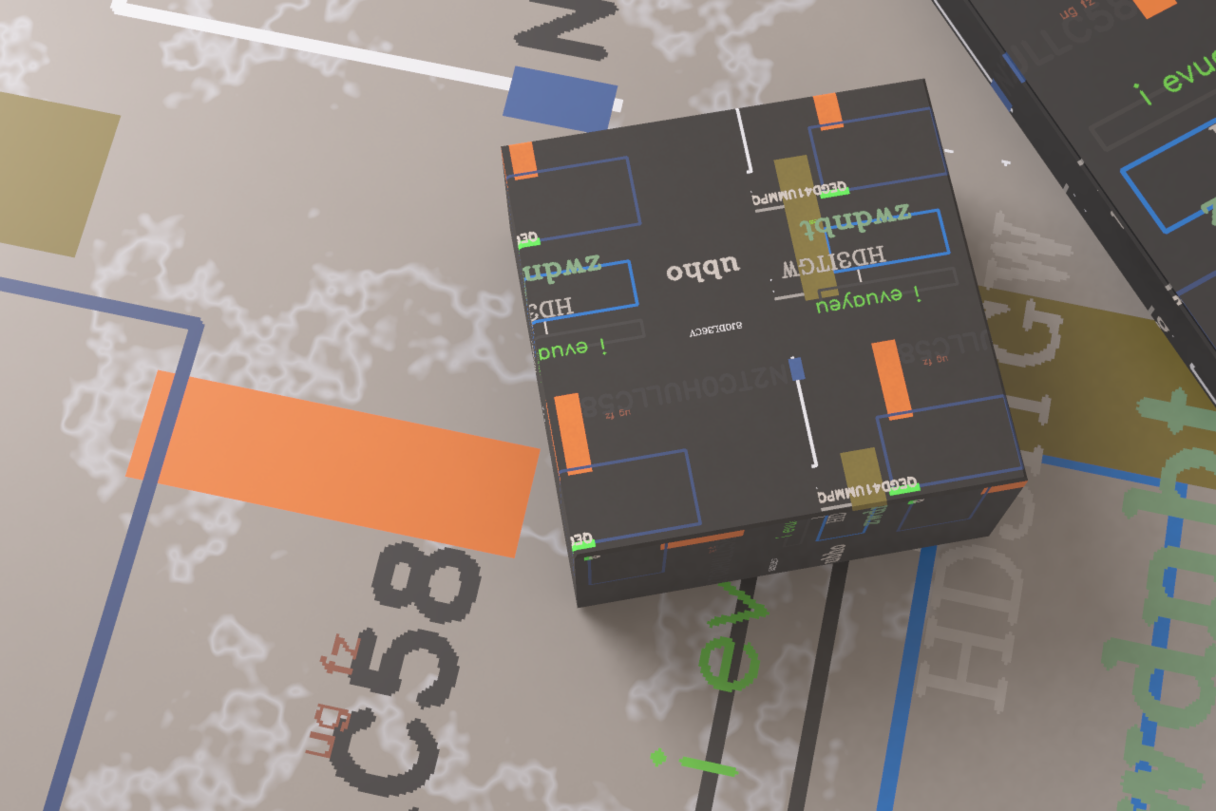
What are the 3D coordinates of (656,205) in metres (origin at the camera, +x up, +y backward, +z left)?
(0.045, -0.453, -0.011)

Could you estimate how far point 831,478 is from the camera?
0.432 metres

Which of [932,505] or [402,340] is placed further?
[402,340]

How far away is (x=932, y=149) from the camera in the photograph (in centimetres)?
45.8

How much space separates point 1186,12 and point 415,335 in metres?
0.210

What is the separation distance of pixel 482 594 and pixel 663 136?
116 millimetres

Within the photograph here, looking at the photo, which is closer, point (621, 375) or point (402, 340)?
point (621, 375)

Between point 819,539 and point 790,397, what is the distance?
0.035m

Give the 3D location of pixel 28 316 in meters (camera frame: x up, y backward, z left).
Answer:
(0.022, -0.496, 0.144)

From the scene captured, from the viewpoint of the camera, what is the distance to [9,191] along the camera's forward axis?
19.96 inches

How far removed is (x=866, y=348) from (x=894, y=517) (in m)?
0.038

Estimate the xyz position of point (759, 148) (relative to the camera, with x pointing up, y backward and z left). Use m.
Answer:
(0.059, -0.458, -0.035)

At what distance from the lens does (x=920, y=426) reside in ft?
1.431

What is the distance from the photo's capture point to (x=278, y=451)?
48.5 cm

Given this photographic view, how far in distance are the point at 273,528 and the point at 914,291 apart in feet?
0.531

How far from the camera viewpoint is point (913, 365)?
441mm

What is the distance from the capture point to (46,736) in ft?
1.518

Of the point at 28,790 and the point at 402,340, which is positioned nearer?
the point at 28,790

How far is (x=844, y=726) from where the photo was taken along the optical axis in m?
0.464

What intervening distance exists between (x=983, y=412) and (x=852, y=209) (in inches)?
2.18

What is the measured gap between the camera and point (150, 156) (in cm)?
51.0
